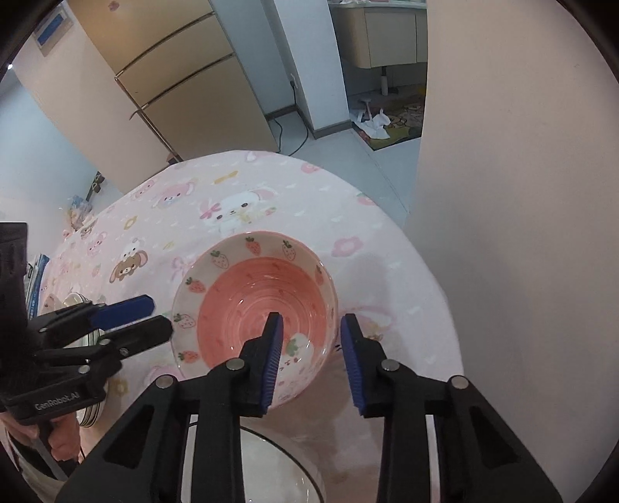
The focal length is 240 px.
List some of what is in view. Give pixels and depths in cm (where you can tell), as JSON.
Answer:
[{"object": "pink cartoon-animal tablecloth", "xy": [271, 193], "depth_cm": 26.0}, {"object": "white plate", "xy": [271, 472]}, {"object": "beige refrigerator", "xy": [174, 77], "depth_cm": 70.4}, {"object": "pink strawberry-patterned bowl", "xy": [255, 305], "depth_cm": 19.5}]

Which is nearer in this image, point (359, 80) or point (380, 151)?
point (380, 151)

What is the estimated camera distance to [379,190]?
1104 mm

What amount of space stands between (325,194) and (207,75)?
1.02 meters

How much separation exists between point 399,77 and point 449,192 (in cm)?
179.0

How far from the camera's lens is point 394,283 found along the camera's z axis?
0.617ft

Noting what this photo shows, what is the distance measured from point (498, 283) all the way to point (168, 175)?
53.1cm

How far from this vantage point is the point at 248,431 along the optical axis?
0.11m

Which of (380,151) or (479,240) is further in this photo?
(380,151)

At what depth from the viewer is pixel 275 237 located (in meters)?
0.16

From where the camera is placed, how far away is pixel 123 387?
0.647 ft

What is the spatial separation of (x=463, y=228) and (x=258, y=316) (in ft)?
0.97

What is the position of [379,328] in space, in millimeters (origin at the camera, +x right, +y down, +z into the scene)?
(56, 55, 176)

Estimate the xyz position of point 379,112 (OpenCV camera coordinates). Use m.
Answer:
(0.482, -0.982, 1.337)

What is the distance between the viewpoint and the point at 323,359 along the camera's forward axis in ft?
0.40

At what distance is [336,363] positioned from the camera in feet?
0.56

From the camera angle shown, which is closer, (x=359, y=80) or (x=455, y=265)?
(x=455, y=265)

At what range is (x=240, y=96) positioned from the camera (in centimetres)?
91.8
